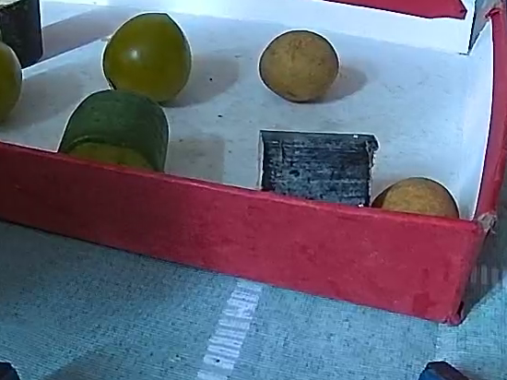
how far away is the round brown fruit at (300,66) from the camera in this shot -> 26 centimeters
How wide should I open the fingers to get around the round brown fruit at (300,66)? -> 3 centimeters
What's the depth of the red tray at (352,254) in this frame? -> 17 centimeters
